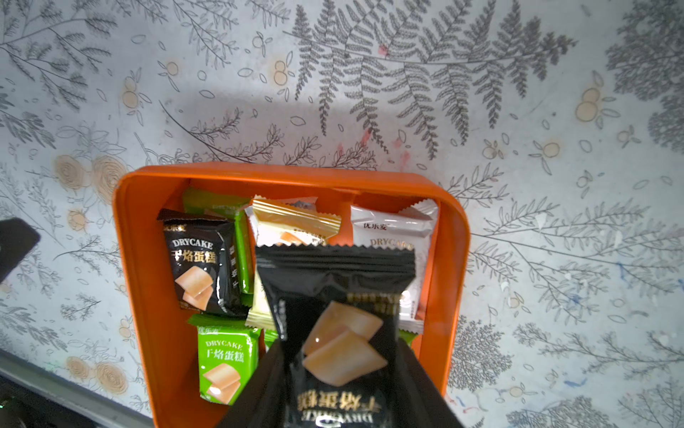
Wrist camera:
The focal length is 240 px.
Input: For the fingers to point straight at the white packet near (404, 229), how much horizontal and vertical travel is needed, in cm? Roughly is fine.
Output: Right 4 centimetres, up 2 centimetres.
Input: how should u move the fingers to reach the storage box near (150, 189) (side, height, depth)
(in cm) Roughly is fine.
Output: Left 11 centimetres, up 4 centimetres, forward 7 centimetres.
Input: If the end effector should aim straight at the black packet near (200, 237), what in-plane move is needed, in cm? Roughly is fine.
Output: Left 9 centimetres, up 1 centimetre.
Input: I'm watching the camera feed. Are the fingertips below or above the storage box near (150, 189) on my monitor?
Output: The fingertips appear below the storage box near (150, 189) in the camera image.
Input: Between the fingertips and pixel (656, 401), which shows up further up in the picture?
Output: The fingertips are further up in the picture.
